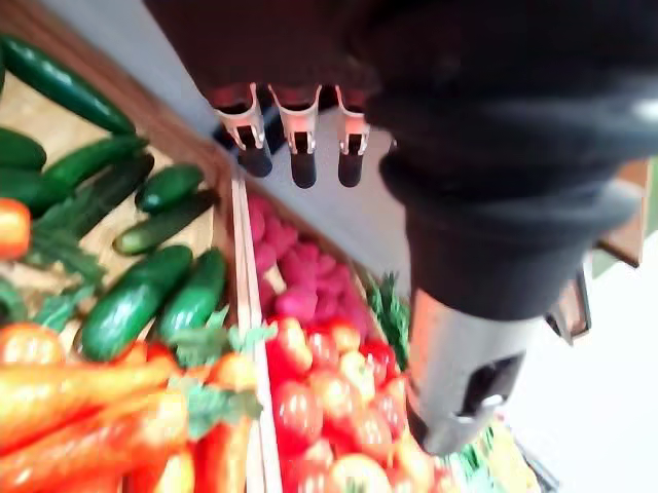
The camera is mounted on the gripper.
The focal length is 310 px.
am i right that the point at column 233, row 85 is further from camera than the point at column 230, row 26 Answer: Yes.
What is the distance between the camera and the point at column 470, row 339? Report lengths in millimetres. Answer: 79 millimetres.
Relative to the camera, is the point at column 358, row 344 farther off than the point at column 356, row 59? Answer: Yes.
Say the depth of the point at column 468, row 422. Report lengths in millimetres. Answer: 99 millimetres.
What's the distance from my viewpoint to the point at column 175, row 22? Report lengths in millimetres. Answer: 69 millimetres.
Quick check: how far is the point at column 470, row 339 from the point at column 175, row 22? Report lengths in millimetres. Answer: 102 millimetres.
